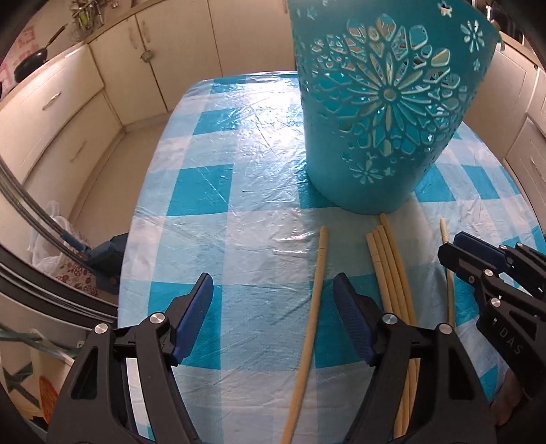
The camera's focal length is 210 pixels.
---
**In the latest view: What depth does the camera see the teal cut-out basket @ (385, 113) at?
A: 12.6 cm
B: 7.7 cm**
B

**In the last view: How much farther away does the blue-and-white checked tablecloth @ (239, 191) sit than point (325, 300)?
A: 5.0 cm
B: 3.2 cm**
A

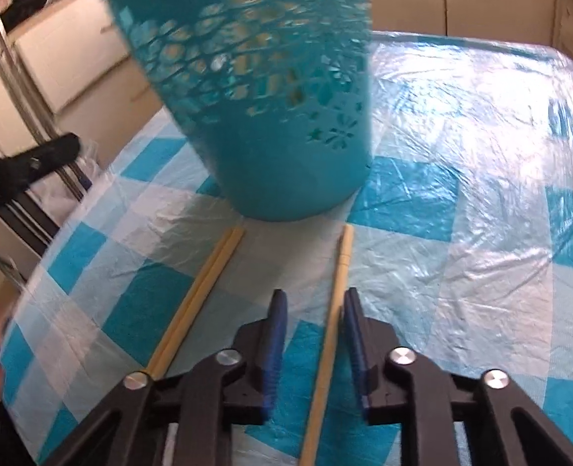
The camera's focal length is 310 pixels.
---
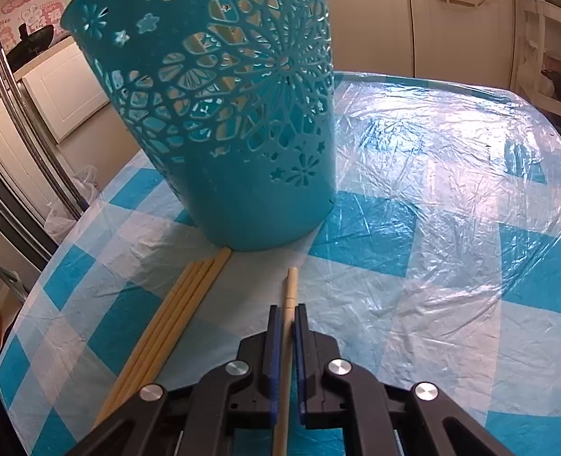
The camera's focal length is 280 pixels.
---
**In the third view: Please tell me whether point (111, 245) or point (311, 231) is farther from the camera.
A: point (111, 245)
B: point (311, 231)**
A

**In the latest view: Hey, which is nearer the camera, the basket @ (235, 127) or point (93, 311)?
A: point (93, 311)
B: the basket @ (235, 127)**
B

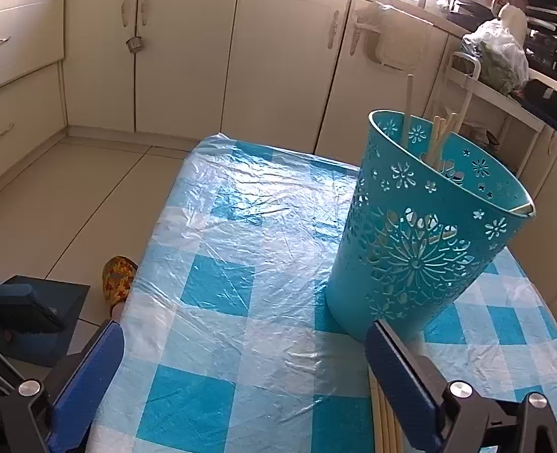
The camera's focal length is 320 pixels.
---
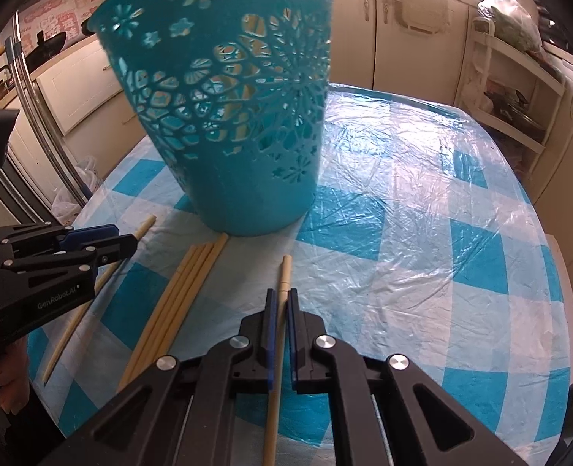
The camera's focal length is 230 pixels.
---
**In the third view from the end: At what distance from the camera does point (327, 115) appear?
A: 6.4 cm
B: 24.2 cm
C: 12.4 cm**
C

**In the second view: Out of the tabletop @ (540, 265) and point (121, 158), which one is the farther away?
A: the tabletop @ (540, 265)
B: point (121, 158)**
B

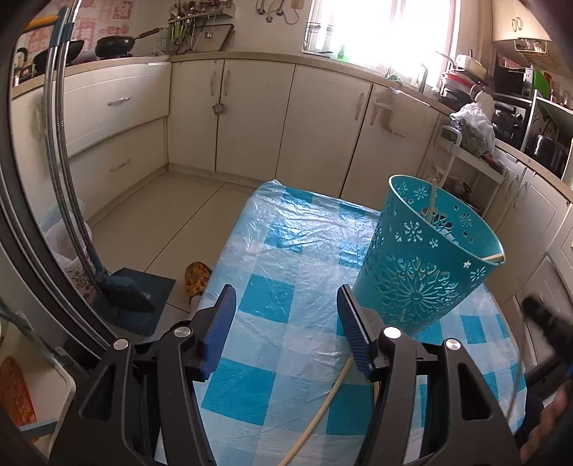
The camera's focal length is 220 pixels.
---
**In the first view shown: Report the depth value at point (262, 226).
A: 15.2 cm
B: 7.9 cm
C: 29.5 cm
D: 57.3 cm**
A

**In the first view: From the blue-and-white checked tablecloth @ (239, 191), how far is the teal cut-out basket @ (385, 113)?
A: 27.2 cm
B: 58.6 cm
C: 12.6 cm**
C

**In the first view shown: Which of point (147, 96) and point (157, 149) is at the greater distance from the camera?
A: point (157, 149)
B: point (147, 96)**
B

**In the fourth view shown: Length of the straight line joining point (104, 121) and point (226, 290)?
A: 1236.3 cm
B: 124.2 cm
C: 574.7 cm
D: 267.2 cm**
B

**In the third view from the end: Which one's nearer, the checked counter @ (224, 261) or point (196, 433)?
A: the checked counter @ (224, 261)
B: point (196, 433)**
B

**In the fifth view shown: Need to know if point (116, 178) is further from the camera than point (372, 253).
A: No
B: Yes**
B

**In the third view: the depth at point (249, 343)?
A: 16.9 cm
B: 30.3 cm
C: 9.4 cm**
C

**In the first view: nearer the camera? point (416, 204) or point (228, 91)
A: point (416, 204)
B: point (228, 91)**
A

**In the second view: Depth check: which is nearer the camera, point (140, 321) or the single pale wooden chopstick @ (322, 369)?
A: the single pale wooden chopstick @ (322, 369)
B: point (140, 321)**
A

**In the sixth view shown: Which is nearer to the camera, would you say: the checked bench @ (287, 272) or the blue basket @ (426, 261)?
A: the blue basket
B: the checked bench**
A

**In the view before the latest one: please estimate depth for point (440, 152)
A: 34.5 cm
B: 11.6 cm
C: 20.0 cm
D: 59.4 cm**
C

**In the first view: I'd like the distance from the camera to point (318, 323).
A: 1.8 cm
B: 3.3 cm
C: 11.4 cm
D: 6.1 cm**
C

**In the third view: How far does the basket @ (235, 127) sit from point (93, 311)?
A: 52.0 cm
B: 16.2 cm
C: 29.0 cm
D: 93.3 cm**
B

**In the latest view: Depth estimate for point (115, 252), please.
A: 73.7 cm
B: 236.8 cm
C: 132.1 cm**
A

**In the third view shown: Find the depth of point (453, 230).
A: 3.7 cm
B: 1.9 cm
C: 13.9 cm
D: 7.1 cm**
C

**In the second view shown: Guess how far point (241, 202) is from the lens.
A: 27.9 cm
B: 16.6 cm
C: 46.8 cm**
B

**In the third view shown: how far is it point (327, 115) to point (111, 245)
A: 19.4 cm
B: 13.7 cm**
A

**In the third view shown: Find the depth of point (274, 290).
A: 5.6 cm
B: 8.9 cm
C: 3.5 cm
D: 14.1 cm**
D

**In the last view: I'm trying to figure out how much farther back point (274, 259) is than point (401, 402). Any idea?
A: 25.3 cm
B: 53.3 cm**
A

